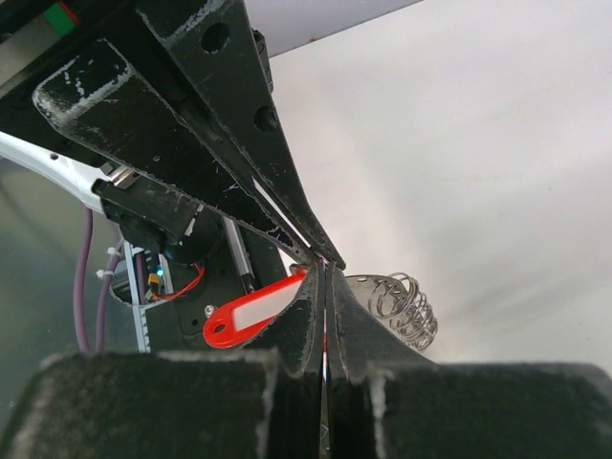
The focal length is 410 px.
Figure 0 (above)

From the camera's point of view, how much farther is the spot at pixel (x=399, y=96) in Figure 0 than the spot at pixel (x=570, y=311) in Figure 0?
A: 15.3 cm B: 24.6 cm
A
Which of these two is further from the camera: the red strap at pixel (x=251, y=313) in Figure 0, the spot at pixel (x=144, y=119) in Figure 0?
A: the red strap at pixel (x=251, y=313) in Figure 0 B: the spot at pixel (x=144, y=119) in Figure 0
A
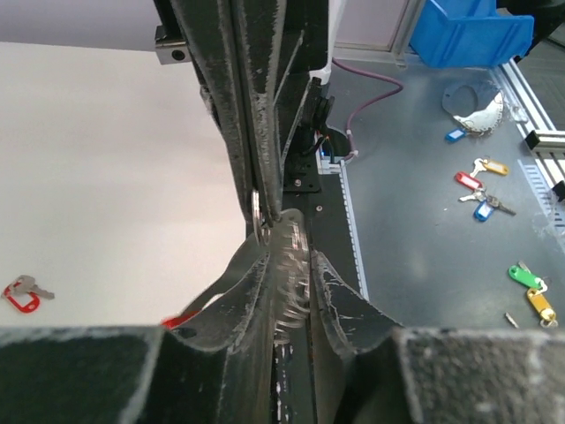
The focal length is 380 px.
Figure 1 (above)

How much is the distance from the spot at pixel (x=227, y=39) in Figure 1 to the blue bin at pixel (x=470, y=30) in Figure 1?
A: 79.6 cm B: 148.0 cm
A
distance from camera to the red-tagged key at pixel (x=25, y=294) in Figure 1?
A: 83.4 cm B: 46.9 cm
B
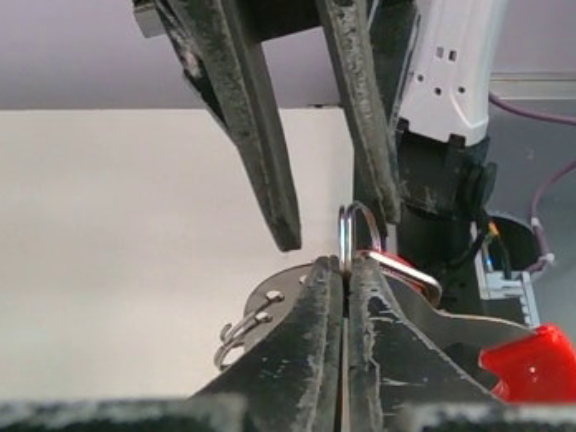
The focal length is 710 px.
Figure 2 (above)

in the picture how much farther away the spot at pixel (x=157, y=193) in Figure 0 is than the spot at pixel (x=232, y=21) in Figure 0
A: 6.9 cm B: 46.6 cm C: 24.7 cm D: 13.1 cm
C
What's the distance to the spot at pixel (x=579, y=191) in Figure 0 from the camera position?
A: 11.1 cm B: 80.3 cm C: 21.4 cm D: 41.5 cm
D
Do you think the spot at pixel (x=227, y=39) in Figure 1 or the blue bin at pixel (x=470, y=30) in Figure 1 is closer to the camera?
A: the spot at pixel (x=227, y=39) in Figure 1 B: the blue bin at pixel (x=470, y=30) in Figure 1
A
